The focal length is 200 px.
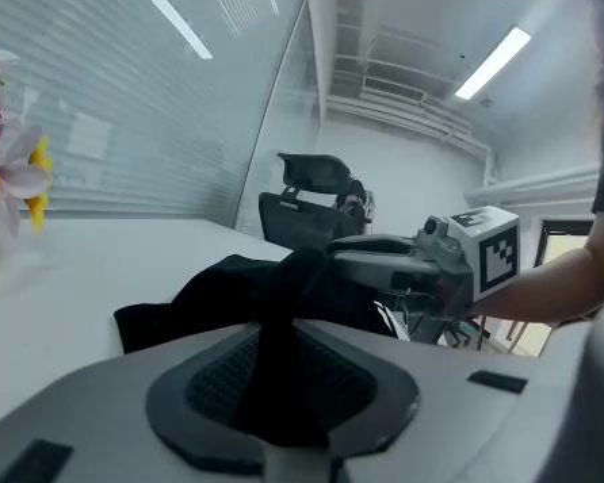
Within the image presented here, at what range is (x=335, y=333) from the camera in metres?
0.094

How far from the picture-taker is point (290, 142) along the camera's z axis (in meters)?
1.594

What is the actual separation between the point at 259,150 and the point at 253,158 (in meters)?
0.071

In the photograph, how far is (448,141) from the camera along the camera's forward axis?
2752 mm

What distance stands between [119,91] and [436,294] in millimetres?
606

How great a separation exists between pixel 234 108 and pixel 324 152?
107.14 inches

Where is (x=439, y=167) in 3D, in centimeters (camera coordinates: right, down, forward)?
(231.5, -116.4, 299.5)

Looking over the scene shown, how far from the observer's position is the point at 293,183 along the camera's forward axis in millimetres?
912

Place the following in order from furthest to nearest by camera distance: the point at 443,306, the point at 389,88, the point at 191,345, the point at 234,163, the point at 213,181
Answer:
the point at 389,88 → the point at 234,163 → the point at 213,181 → the point at 443,306 → the point at 191,345

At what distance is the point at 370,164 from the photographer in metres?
3.119

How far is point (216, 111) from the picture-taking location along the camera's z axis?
0.579 m

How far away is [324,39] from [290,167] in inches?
72.67

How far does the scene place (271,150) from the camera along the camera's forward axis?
3.943ft

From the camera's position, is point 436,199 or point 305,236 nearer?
point 305,236

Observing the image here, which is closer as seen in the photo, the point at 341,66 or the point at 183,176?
the point at 183,176

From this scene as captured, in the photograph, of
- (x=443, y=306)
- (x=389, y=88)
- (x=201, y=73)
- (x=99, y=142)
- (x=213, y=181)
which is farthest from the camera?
(x=389, y=88)

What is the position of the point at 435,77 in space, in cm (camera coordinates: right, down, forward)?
(196.9, -219.9, 212.0)

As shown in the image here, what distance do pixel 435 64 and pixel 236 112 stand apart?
3070 mm

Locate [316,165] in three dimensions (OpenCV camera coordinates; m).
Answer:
(0.062, -0.301, 0.783)

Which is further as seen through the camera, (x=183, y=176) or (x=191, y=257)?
(x=183, y=176)

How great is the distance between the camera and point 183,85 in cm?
40.1

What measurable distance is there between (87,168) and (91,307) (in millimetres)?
336

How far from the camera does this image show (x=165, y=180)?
486 mm
